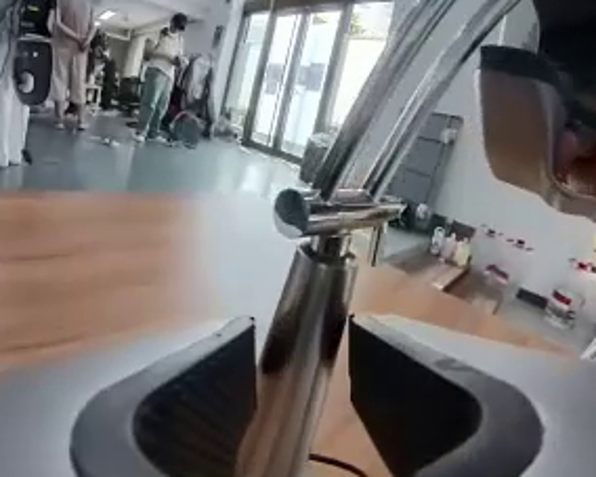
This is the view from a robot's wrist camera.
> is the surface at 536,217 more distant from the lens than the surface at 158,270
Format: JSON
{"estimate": true}
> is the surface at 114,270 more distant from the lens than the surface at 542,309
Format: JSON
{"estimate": false}
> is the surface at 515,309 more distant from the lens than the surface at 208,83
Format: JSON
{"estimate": false}
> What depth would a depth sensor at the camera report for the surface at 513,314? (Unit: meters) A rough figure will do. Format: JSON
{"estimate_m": 2.3}
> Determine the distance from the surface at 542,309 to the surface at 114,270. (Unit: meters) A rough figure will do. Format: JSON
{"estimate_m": 3.1}
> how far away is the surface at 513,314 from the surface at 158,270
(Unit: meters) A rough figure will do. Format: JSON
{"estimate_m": 2.7}
